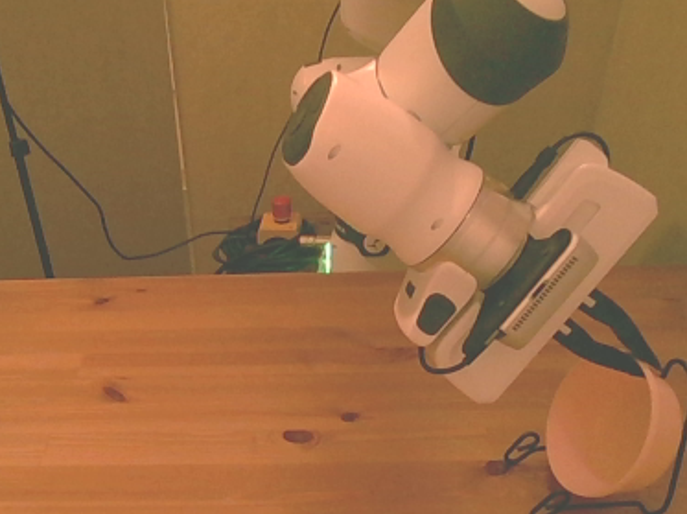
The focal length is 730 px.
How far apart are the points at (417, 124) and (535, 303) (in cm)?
16.2
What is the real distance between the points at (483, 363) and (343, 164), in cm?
19.4
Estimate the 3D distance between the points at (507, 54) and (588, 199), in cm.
12.6
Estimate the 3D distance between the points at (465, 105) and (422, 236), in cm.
9.6
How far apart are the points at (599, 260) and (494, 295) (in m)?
0.079
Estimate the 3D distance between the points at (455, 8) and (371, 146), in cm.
10.1
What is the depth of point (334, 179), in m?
0.499
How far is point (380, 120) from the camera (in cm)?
49.1
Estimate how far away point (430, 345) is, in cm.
54.7
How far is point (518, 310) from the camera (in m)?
0.550
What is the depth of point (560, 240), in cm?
53.4
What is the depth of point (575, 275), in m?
0.540
